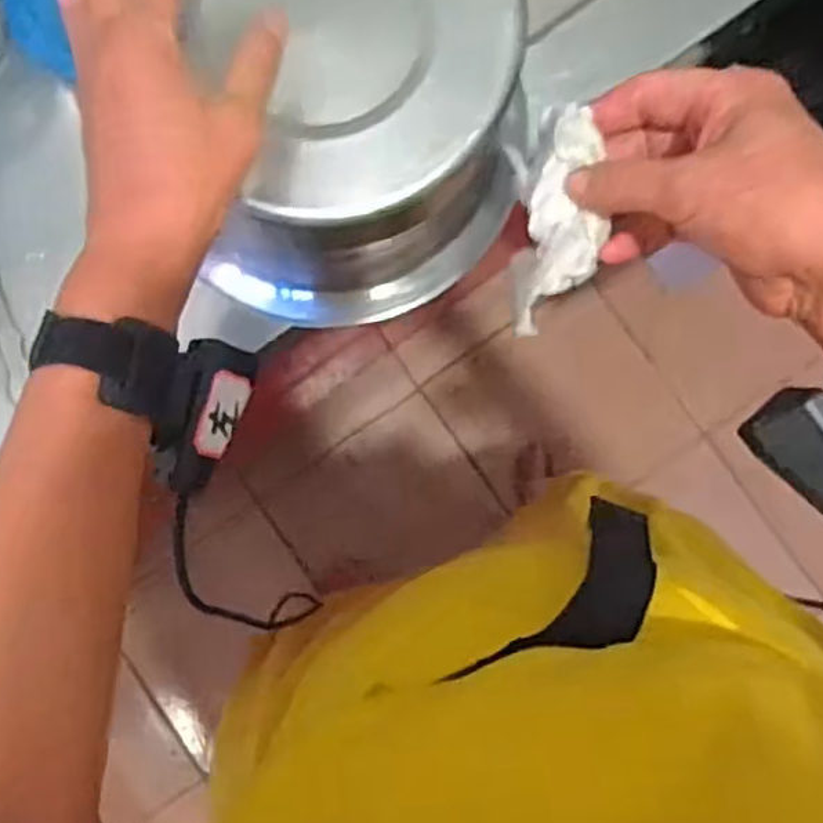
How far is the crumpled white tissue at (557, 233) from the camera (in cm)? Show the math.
Endpoints: (560, 109), (534, 333)
Actual size ≈ 10.0 cm
Size in the image = √((560 − 534)² + (333 − 109)²) = 226 px
Focal length ≈ 890 px
Depth = focal length × actual size ÷ size in the image = 890 × 10.0 ÷ 226 = 39.4 cm
